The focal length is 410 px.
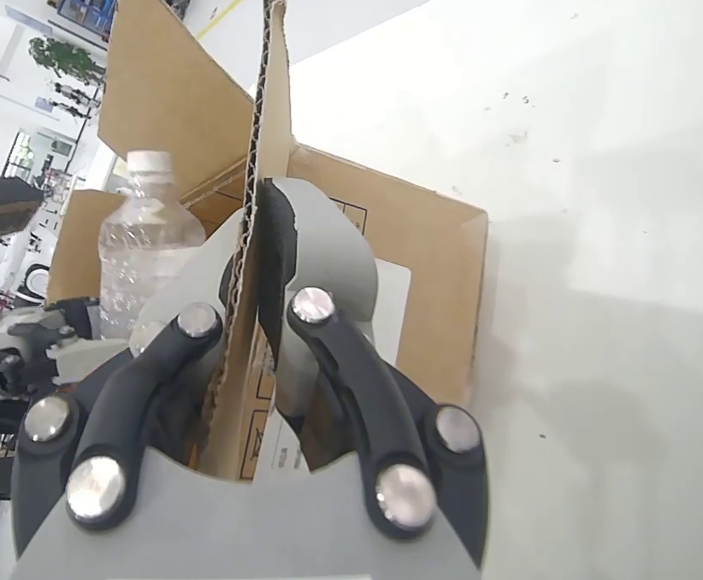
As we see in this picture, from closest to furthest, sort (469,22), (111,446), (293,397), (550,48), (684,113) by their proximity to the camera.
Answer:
(111,446)
(293,397)
(684,113)
(550,48)
(469,22)

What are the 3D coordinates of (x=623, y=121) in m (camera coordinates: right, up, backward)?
(0.185, 0.113, -0.294)

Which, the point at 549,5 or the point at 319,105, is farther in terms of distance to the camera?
the point at 319,105

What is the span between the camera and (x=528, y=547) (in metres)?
0.30

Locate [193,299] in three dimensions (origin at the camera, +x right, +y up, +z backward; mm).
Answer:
(-37, -3, -93)

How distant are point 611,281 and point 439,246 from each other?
11.7cm

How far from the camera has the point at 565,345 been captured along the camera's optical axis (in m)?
0.30

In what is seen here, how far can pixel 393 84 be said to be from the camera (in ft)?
1.54

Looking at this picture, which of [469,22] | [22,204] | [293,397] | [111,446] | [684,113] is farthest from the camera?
[469,22]

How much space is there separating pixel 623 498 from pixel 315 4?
7.537 feet

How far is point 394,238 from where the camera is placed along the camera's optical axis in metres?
0.23

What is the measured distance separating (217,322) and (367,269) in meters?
0.04

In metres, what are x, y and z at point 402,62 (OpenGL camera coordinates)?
(0.062, 0.266, -0.465)

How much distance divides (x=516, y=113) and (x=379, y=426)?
1.157 feet

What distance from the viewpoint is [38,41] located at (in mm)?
4814

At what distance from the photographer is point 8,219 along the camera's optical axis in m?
0.23

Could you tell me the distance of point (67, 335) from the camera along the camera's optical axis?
233 mm

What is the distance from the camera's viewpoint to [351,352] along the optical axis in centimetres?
8.3

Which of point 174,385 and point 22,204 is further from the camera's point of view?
point 22,204

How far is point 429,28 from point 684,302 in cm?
36.2

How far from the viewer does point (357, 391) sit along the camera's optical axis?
0.08 meters

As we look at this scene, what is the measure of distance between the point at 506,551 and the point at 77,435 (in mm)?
310
